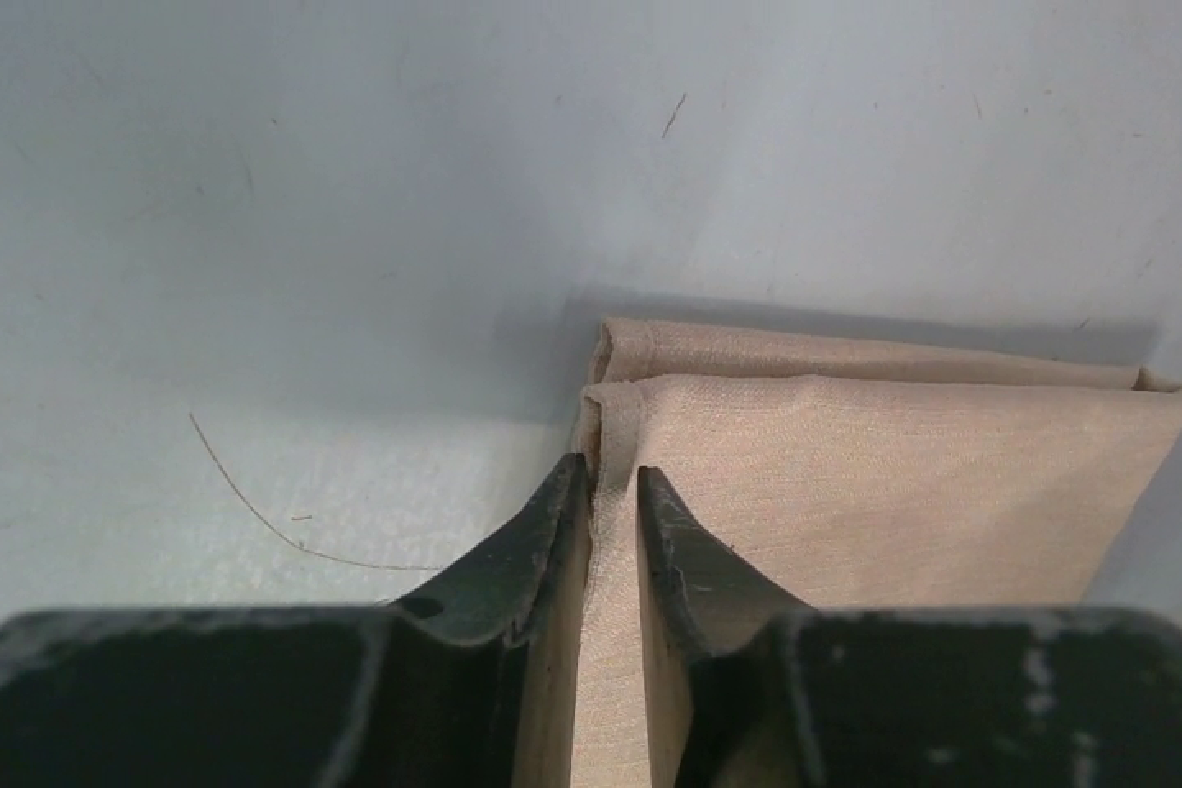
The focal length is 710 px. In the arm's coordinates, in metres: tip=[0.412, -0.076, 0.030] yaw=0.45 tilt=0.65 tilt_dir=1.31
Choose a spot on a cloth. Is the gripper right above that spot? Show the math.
Cloth: pixel (916, 475)
Where the gripper would land: (581, 452)
Gap right in the picture ~ 0.112 m
Gap up in the picture ~ -0.033 m
Picture right, in the arm's axes = (cos(yaw), sin(yaw)) = (cos(0.45), sin(0.45)) = (0.900, 0.435)
Picture up, in the arm's axes = (-sin(yaw), cos(yaw)) = (-0.435, 0.900)
Move = gap right * picture right + gap up * picture up = 0.112 * (0.900, 0.435) + (-0.033) * (-0.435, 0.900) = (0.115, 0.019) m
Target = tip + move = (0.412, -0.076) + (0.115, 0.019) = (0.527, -0.057) m
Length of the move = sqrt(0.115**2 + 0.019**2) = 0.117 m
Lined up (within 0.02 m)? 0.117 >= 0.02, so no
